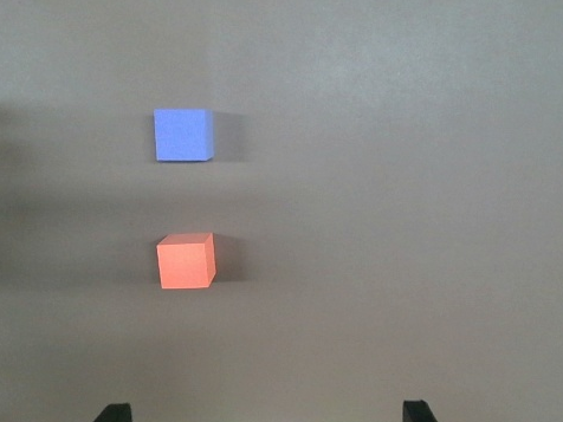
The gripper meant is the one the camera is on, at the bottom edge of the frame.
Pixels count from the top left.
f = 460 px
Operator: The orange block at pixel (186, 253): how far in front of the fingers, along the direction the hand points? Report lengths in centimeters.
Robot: roughly 42.8 cm
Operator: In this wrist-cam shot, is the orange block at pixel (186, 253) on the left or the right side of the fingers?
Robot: left
